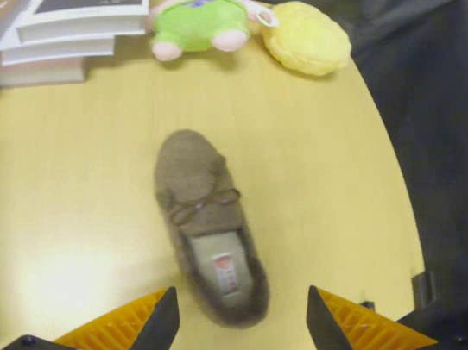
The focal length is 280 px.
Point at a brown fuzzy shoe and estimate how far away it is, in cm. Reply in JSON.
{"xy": [210, 223], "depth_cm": 24.4}
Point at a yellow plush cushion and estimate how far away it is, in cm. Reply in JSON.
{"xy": [307, 38], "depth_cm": 41.0}
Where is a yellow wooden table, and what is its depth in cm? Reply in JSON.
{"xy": [58, 210], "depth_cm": 26.2}
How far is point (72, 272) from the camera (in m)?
0.244
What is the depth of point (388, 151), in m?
0.495
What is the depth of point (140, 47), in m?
0.383
